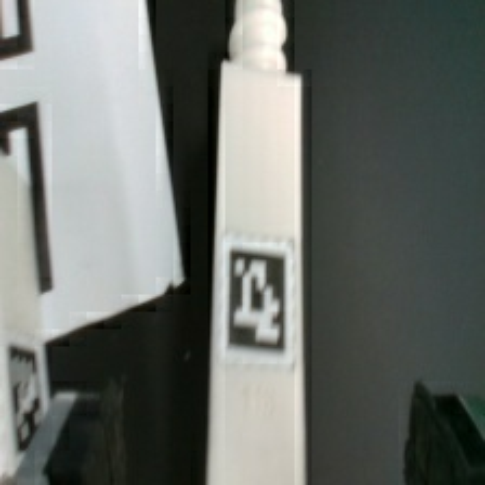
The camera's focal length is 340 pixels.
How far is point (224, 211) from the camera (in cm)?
12.1
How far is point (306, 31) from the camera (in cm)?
17.2
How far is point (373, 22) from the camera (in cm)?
17.8
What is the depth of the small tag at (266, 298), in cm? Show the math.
True size ≈ 2.4 cm
Edges: (224, 298), (293, 298)
Size in pixels = 293 − 224 = 69 px
Depth = focal length × true size / size in pixels = 340 × 2.4 / 69 = 11.8 cm
